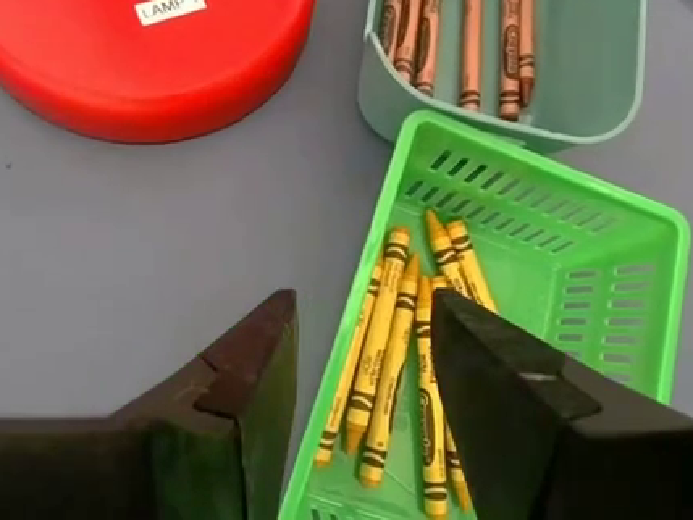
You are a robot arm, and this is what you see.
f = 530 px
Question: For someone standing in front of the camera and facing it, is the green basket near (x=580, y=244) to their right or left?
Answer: Left.

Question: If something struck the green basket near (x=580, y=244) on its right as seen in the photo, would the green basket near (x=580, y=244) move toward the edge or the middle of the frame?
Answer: The middle.

